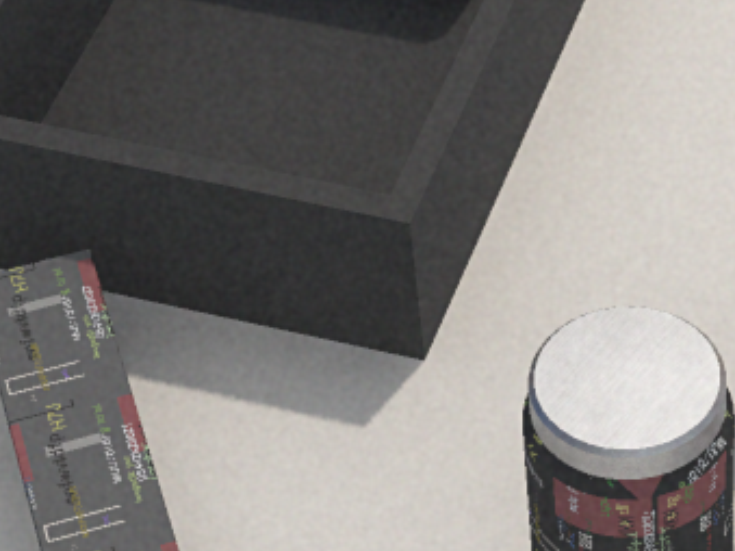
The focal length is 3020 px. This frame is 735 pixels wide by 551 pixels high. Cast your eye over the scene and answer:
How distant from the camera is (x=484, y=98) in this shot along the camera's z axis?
113.2 cm

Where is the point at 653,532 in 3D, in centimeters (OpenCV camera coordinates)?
(9.3, 8.4, 98.0)

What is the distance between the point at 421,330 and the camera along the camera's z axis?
3.654ft

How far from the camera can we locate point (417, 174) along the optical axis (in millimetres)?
1087

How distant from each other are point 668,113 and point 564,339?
0.779ft

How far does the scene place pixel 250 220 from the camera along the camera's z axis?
110.1cm

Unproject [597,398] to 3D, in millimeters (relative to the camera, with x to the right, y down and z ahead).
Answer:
(74, 39, 970)

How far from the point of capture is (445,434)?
3.614 ft

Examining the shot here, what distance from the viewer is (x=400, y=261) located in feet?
3.571

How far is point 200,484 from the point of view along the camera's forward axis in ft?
3.595

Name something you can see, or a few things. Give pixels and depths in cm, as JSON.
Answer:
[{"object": "jar", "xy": [629, 473], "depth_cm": 96.1}]

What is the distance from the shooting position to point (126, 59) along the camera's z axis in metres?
1.245
